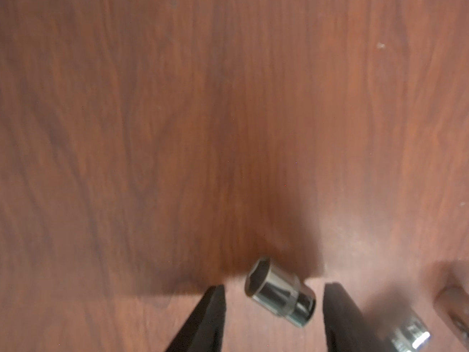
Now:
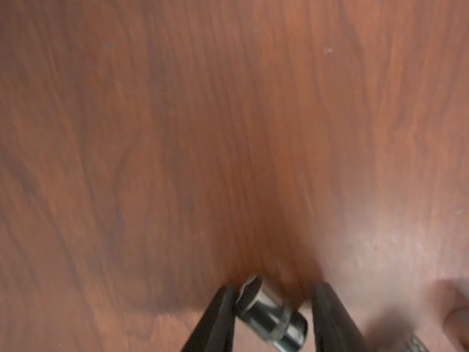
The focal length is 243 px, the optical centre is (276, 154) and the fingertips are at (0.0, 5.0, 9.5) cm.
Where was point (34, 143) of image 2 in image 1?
[72, 92]
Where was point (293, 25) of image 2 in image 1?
[354, 16]
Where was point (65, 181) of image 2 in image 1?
[100, 137]
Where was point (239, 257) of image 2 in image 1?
[269, 230]
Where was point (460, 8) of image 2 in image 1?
out of view
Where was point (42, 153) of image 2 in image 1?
[79, 104]
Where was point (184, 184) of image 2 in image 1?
[227, 154]
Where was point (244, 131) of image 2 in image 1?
[293, 110]
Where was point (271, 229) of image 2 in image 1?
[304, 205]
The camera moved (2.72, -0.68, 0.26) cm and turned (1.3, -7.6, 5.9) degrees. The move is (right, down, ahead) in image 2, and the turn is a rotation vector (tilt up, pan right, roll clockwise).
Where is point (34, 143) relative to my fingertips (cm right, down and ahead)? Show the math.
Match in image 1: (72, 92)
Lens distortion: small
Corrected for the turn = (72, 92) rotated by (-1.3, 7.6, -5.9) degrees = (118, 121)
Shift in x = 118 - 34 = 84 px
Pixels from centre = 118 - 276 = -158 px
Depth = (focal length * move right - pixels from centre * move ahead) / shift = (243 * 2.72 - (-158) * 0.26) / 84 = (660.96 - (-41.08)) / 84 = 702.04 / 84 = 8.4 cm
Right of the camera = (x - centre x) * depth / focal length = (34 - 276) * 8.4 / 243 = -8.4 cm
Down from the camera = (y - centre y) * depth / focal length = (143 - 154) * 8.4 / 243 = -0.4 cm
Offset = (right, down, depth) - fingertips = (-8.4, -0.4, 8.4) - (0.0, 5.0, 9.5) = (-8.4, -5.4, -1.1) cm
Between the fingers? no
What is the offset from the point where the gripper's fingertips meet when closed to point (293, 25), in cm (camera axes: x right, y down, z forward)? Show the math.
Match in image 1: (354, 16)
Lens distortion: small
Corrected for the turn = (354, 16) rotated by (-1.3, 7.6, -5.9) degrees = (375, 7)
Shift in x = 375 - 293 = 82 px
Pixels from centre = 375 - 276 = 99 px
Depth = (focal length * move right - pixels from centre * move ahead) / shift = (243 * 2.72 - 99 * 0.26) / 82 = (660.96 - 25.74) / 82 = 635.22 / 82 = 7.7 cm
Right of the camera ~ 0.5 cm
Down from the camera ~ -3.9 cm
Offset = (right, down, depth) - fingertips = (0.5, -3.9, 7.7) - (0.0, 5.0, 9.5) = (0.5, -8.9, -1.8) cm
Between the fingers? no
